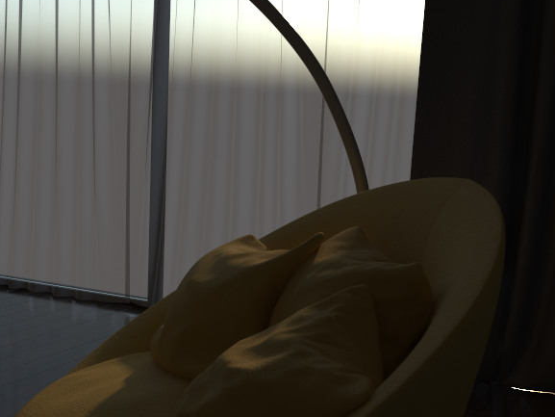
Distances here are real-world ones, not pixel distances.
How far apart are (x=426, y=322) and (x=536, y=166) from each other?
1.60 meters

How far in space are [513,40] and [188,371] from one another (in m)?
1.91

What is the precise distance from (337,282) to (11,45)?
3.47 meters

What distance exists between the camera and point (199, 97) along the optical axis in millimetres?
4298

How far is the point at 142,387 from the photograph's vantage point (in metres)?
2.13

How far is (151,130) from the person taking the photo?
4.40 metres

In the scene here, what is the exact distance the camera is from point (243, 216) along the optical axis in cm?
427

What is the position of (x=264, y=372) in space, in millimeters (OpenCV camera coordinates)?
(-23, 302, 1562)

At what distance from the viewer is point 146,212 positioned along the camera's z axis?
4475mm

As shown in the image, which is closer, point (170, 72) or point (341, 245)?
point (341, 245)

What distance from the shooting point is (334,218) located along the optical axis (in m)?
2.56

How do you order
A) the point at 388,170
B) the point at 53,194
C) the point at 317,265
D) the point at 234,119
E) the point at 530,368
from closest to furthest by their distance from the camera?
the point at 317,265, the point at 530,368, the point at 388,170, the point at 234,119, the point at 53,194

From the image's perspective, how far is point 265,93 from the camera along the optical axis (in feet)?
13.6

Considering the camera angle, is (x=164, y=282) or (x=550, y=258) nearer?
(x=550, y=258)

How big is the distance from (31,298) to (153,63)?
4.96 feet

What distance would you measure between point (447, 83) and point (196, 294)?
168 cm

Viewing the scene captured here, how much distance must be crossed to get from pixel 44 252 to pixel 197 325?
2.89 metres

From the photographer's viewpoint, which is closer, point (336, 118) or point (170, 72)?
point (336, 118)

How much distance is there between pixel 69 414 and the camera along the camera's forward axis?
79.6 inches

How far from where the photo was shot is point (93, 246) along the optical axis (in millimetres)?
4708

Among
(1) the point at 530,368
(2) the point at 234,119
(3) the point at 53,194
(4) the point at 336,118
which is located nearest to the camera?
(4) the point at 336,118

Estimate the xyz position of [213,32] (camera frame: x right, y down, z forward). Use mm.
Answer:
(-321, -884, 4273)

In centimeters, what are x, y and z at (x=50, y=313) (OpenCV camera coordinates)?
(-119, 55, 447)
